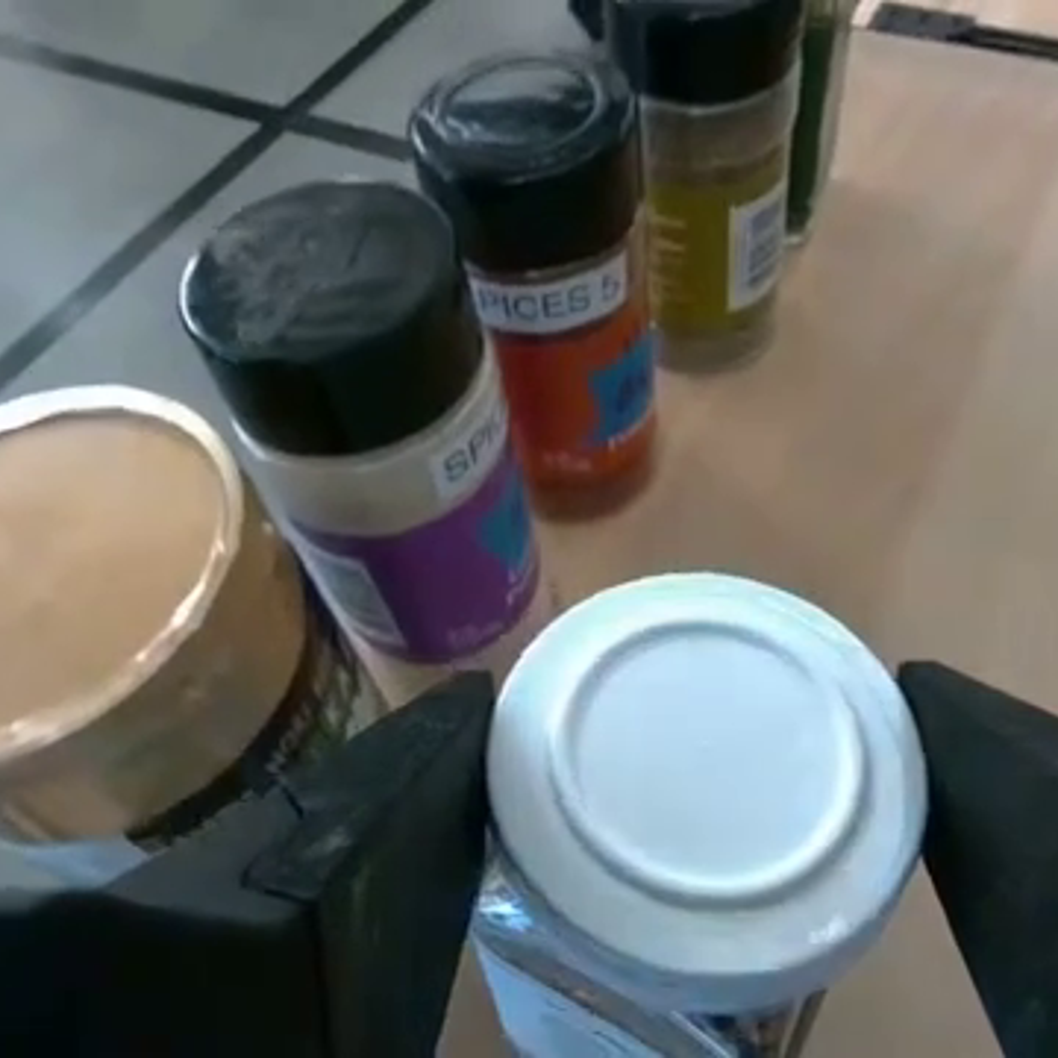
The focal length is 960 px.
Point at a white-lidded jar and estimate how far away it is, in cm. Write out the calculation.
Position in the image: (706, 768)
Endpoints: (491, 799), (922, 829)
Size in the image = √((922 − 491)² + (829 − 799)²) = 432 px
True size ≈ 4.1 cm
Depth = focal length × true size ÷ size in the image = 960 × 4.1 ÷ 432 = 9.1 cm
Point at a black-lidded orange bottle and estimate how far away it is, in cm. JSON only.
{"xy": [524, 121], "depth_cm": 17.9}
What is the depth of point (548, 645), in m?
0.099
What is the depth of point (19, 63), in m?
2.189
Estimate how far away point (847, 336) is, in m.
0.283
